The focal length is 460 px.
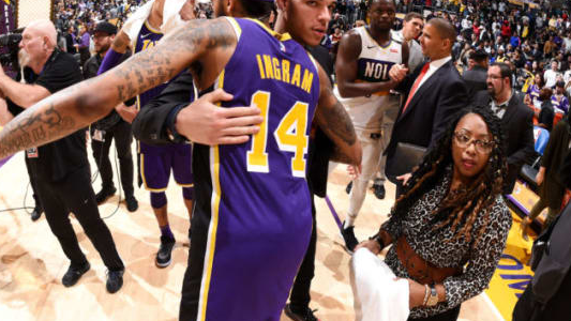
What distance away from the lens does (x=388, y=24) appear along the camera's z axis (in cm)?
382

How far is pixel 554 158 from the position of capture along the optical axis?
4.29 meters

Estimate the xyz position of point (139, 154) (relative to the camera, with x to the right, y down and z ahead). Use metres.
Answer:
(-1.24, -0.05, 3.90)

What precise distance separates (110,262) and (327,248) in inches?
72.3

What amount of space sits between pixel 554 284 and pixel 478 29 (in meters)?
16.5

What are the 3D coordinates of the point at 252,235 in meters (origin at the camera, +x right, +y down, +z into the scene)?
(-0.11, 0.25, 1.50)

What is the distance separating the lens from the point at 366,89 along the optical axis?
3.87 m

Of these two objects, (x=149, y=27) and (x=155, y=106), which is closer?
(x=155, y=106)

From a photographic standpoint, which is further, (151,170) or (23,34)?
(151,170)

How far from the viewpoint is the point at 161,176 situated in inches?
142

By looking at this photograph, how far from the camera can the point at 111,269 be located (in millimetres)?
3479

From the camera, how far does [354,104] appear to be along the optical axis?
415 cm

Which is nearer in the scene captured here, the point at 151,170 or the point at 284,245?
the point at 284,245

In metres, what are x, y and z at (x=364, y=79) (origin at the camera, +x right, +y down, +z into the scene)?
(0.69, -0.71, 4.01)

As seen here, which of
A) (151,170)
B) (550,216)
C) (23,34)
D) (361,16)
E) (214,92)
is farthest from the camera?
(361,16)

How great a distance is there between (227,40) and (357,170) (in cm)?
123

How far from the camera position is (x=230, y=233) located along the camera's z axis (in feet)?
4.89

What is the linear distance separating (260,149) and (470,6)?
2416 centimetres

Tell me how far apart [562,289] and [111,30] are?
467 centimetres

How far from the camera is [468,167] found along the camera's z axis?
6.37 ft

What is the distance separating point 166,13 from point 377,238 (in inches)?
83.1

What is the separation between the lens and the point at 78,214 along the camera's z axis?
10.5 ft

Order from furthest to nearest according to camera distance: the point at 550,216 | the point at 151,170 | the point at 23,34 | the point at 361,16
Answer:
the point at 361,16, the point at 550,216, the point at 151,170, the point at 23,34
